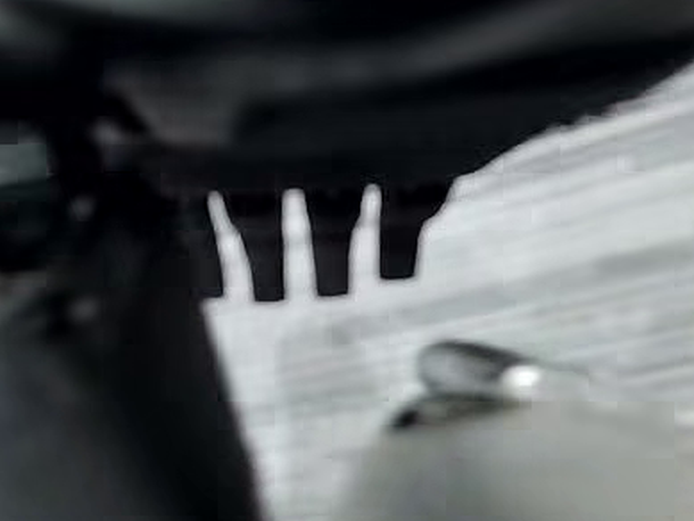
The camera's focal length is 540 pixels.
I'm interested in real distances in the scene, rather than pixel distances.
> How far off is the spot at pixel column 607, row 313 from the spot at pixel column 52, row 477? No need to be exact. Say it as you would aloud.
fifty-nine centimetres
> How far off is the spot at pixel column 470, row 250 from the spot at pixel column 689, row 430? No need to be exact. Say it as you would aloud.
fifty centimetres
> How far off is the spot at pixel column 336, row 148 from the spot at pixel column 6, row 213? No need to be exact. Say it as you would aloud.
four centimetres
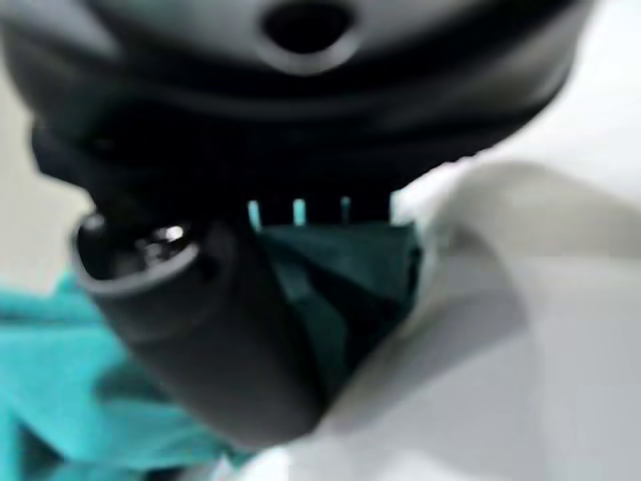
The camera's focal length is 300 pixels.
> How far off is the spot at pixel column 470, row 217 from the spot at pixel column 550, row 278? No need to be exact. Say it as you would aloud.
four centimetres
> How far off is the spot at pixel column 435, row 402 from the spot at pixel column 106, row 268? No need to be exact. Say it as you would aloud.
nine centimetres
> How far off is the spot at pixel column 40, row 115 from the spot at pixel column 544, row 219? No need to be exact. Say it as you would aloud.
thirteen centimetres
